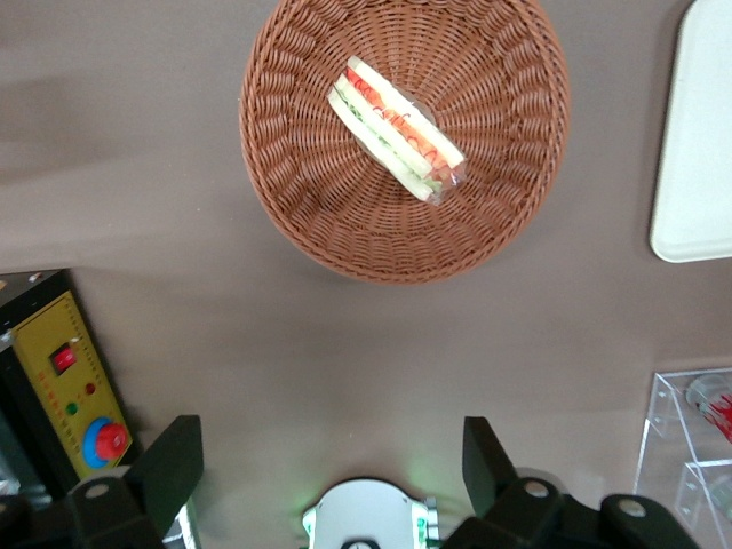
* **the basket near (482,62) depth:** 406 millimeters
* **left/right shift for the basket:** 118 millimeters right
